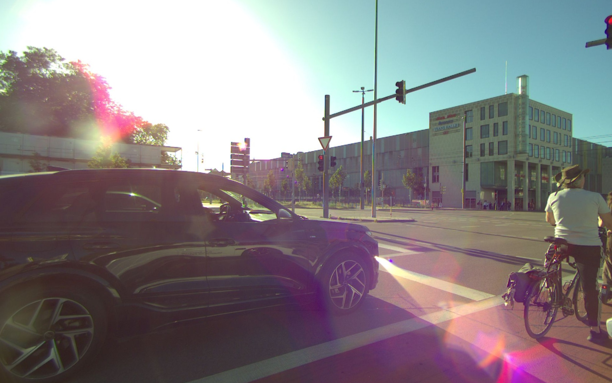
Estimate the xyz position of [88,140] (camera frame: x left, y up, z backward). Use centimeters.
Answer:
(2800, 629, -4183)

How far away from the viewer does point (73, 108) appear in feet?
178

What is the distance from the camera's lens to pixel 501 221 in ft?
60.0

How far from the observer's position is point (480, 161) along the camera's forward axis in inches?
2519

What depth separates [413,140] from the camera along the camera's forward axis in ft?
254

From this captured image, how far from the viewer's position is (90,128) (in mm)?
53296

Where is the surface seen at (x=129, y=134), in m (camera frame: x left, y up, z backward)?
(31.03, 9.64, -57.03)

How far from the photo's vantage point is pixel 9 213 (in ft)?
8.26

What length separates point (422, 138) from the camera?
246 feet

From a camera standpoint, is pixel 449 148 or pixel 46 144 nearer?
pixel 46 144

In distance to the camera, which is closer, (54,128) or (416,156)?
(54,128)

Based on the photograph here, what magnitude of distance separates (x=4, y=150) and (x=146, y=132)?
89.2 feet

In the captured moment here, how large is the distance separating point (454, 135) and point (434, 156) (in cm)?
607

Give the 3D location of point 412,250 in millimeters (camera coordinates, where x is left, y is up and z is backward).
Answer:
(-2730, -1451, -8219)

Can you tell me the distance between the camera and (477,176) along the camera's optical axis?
64270 mm

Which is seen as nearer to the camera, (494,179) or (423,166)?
(494,179)

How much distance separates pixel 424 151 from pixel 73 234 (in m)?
78.5

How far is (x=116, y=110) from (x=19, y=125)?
1197cm

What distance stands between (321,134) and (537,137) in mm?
68124

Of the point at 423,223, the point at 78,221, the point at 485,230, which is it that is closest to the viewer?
the point at 78,221

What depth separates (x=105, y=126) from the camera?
49092 mm

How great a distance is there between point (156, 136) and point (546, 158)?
3240 inches

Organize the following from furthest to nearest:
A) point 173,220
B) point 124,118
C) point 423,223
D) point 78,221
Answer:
point 124,118
point 423,223
point 173,220
point 78,221
